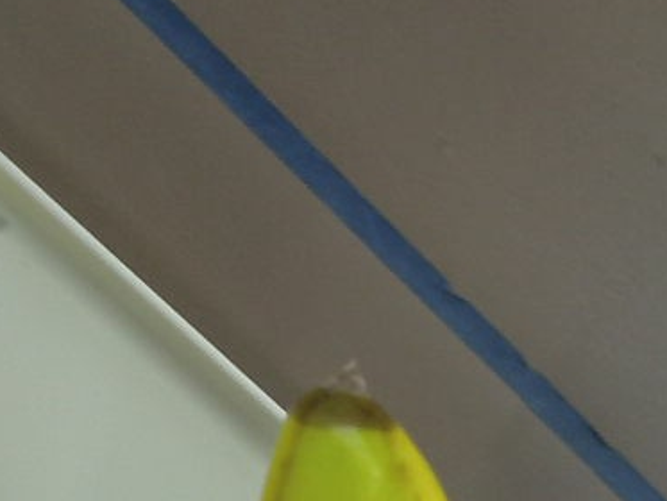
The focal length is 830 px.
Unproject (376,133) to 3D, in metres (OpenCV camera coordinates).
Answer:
(0.012, -0.033, 0.240)

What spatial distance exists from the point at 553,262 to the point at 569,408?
0.145 ft

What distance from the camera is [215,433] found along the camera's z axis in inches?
8.70

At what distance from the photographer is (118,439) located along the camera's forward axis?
21.5cm

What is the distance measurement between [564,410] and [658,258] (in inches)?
2.22

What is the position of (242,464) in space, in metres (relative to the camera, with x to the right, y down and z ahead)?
(-0.025, 0.058, 0.222)

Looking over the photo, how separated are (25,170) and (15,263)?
2.4 centimetres

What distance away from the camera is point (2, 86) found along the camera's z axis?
21.4 centimetres

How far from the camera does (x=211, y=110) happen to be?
0.23m

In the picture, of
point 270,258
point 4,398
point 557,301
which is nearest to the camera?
point 4,398

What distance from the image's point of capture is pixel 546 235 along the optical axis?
9.93 inches

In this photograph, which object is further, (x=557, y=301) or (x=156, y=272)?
(x=557, y=301)

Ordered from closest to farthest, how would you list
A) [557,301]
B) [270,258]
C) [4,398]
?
[4,398] < [270,258] < [557,301]

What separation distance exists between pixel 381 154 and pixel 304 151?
23 mm

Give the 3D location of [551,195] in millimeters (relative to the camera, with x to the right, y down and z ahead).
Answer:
(65, -16, 253)

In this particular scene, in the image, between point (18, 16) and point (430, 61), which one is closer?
point (18, 16)

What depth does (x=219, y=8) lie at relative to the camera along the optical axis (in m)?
0.23

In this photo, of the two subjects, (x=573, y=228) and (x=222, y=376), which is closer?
(x=222, y=376)

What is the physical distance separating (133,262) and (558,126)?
13.2 cm

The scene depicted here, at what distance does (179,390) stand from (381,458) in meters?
0.10

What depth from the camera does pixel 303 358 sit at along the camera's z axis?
23.0 centimetres

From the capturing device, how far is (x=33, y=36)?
217 mm

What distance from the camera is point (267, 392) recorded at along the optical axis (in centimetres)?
22.7
